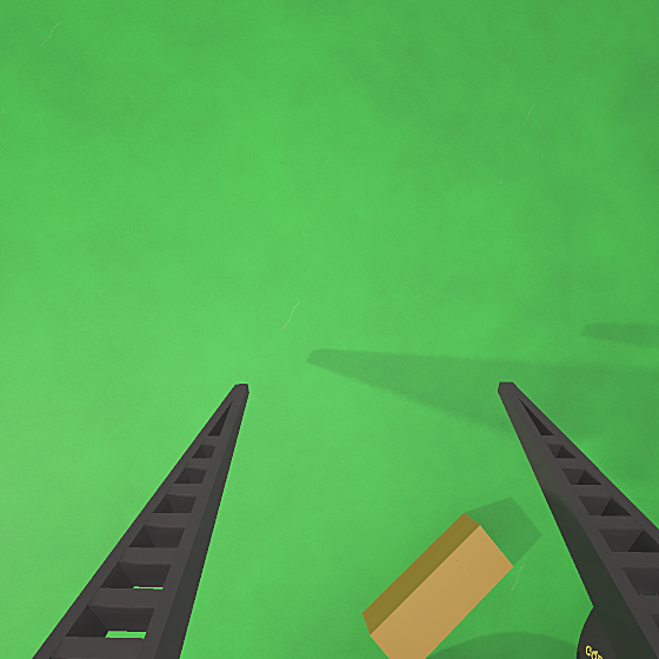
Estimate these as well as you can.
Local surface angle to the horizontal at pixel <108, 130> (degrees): 0
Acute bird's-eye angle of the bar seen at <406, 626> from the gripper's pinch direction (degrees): 39
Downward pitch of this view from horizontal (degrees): 80
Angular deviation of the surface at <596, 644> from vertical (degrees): 2
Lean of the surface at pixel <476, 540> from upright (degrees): 89
